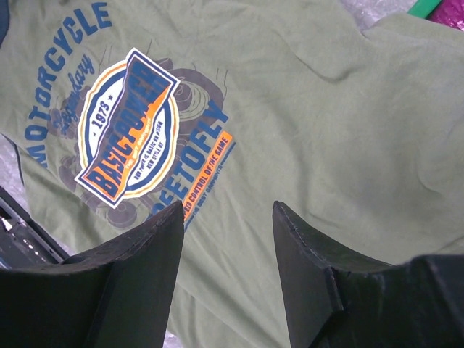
depth from camera for the garment at column 247, row 104
I need it in inches. Leave out the unit.
11.4
How far left or right should I steer the arm to line up with the garment at column 247, row 104? I need it in inches. Leave out the unit. Positive means left.
-0.5
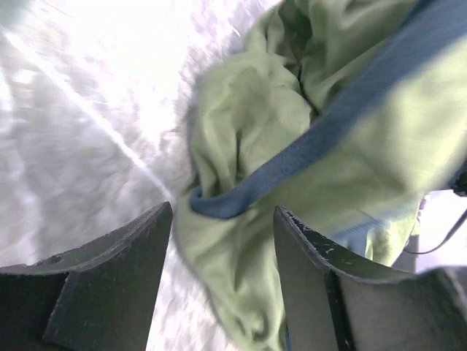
depth from camera for the garment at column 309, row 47
I need it in inches. Leave out the unit.
8.8
How far left or right should I steer the arm to line up with the garment? I need it in inches. Leave out the unit. Use signs: + is left.
-2.5
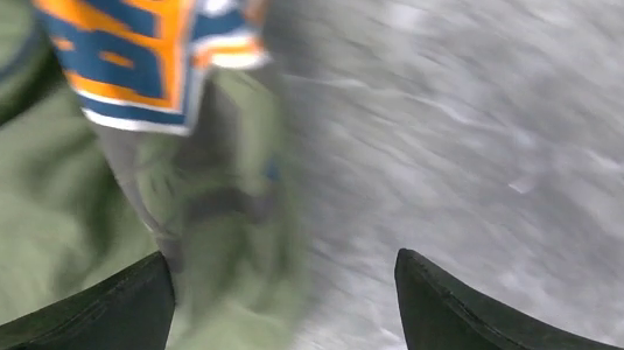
depth from camera for the garment at column 28, row 219
I need it in inches. Leave out the unit.
8.8
How far left or right should I steer the arm to line up with the garment at column 28, row 219? I need it in inches. Leave out the unit. Count left as positive.
+5.1
